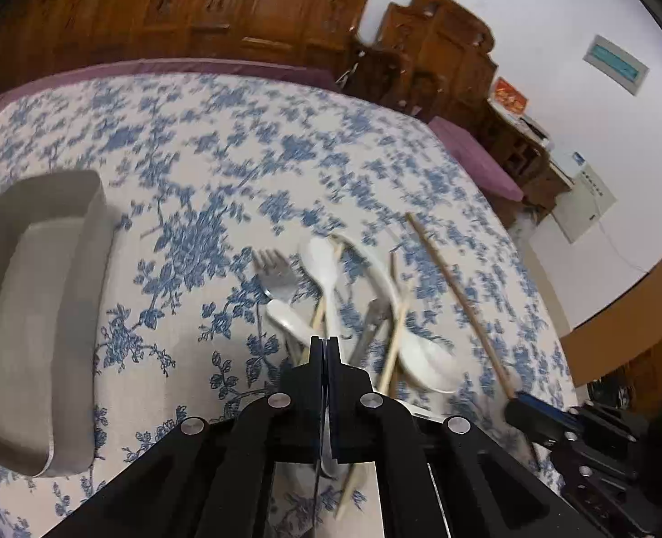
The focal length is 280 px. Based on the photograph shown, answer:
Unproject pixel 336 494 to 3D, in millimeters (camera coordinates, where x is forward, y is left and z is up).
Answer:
(134, -4, -143)

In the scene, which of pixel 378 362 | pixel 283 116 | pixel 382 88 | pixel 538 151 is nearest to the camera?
pixel 378 362

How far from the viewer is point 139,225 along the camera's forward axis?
0.635ft

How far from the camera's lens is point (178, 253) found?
0.635ft

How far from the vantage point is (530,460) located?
0.184 m

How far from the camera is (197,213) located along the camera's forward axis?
221 millimetres

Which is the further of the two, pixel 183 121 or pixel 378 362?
pixel 183 121

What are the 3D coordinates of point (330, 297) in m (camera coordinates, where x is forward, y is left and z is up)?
(0.204, 0.001, -0.021)

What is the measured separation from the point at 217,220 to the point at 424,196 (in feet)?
0.920

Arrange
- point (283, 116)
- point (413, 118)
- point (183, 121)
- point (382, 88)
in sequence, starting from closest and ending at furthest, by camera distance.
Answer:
point (183, 121) < point (283, 116) < point (413, 118) < point (382, 88)

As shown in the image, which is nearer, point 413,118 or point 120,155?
point 120,155

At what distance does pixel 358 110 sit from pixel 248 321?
0.484 meters

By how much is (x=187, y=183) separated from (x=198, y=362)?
0.173m

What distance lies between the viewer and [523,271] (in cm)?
37.6

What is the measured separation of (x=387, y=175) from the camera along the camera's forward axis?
1.209 feet

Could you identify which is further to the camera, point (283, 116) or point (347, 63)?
point (347, 63)

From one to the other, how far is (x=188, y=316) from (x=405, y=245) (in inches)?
8.73

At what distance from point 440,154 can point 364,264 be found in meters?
0.403

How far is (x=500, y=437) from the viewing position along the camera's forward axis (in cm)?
19.2

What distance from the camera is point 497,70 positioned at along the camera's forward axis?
1.050m

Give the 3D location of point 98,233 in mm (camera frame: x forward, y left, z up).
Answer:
(145, 163, 26)

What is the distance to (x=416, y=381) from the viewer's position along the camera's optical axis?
195 mm

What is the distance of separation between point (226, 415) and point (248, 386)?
24 mm
